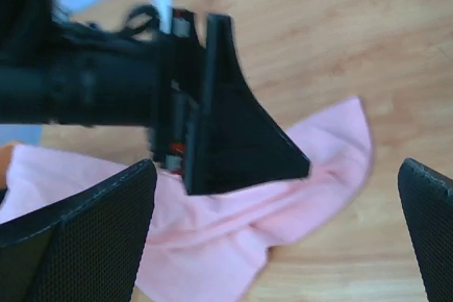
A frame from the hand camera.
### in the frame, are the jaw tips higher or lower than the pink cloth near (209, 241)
higher

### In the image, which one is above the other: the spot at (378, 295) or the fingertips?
the fingertips

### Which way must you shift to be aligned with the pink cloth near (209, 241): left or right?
left

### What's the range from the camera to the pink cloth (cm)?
54.3 cm

